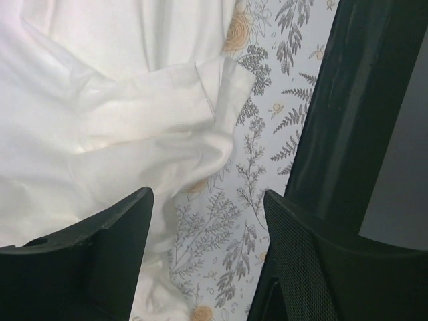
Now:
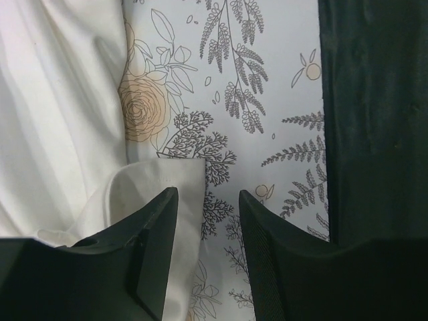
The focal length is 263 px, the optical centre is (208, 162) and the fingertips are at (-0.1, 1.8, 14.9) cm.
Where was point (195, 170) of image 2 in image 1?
[250, 81]
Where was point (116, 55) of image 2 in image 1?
out of view
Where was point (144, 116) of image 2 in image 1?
[232, 36]
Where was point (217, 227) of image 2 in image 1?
[246, 120]
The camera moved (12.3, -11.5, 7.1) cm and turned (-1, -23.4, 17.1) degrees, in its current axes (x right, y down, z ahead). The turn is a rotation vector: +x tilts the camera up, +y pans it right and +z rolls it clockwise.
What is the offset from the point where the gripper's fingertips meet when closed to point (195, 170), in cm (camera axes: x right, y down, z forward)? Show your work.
Match in image 1: (250, 81)
Lens distortion: small
Without the rotation = (250, 81) rotated by (1, 23.4, -17.1) degrees = (341, 36)
Disparity in x = 341 − 195 = 146 px
Pixels from centre = 341 − 208 = 133 px
Depth = (focal length × move right − pixels from centre × move ahead) ÷ disparity = (263 × 12.3 − 133 × 7.1) ÷ 146 = (3234.9 − 944.3) ÷ 146 = 2290.6 ÷ 146 = 15.7 cm
Right of the camera = (x − centre x) × depth ÷ focal length = (195 − 208) × 15.7 ÷ 263 = -0.8 cm
Down from the camera = (y − centre y) × depth ÷ focal length = (170 − 162) × 15.7 ÷ 263 = 0.5 cm
Offset = (right, down, depth) − fingertips = (-0.8, 0.5, 15.7) − (-0.1, 1.8, 14.9) = (-0.7, -1.3, 0.8) cm
Between the fingers? no
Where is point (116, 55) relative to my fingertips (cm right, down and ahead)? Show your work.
Match in image 1: out of view, so can't triangulate
Depth by eye ≈ 14.3 cm
Right of the camera = (x − centre x) × depth ÷ focal length = (116 − 208) × 14.3 ÷ 263 = -5.0 cm
Down from the camera = (y − centre y) × depth ÷ focal length = (55 − 162) × 14.3 ÷ 263 = -5.8 cm
Offset = (right, down, depth) − fingertips = (-5.0, -5.8, 14.3) − (-0.1, 1.8, 14.9) = (-4.9, -7.6, -0.6) cm
Between the fingers? no
